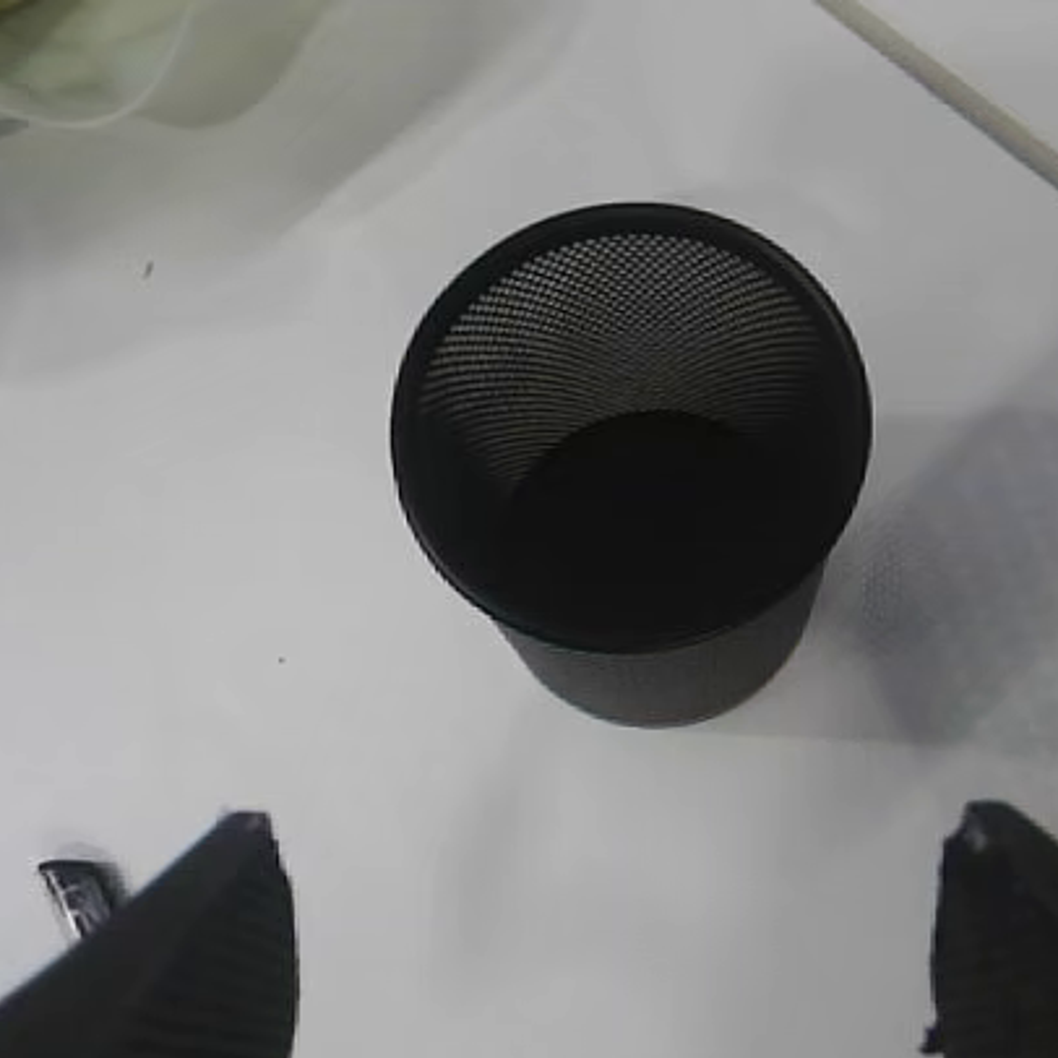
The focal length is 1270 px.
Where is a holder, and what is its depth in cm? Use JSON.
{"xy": [637, 457], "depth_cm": 32.0}
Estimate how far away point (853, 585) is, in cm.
31.5
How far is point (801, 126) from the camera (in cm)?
35.0
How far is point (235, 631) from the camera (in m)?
0.324
